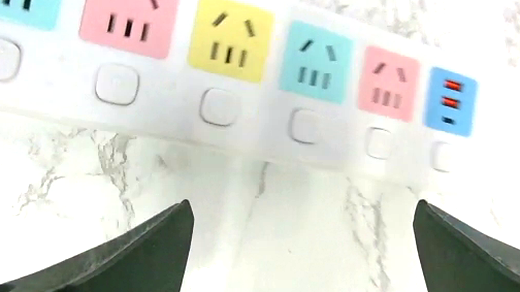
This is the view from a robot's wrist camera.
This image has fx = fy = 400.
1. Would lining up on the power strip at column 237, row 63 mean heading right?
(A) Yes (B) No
(B)
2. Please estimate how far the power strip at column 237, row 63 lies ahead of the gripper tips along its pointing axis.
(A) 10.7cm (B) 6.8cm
(B)
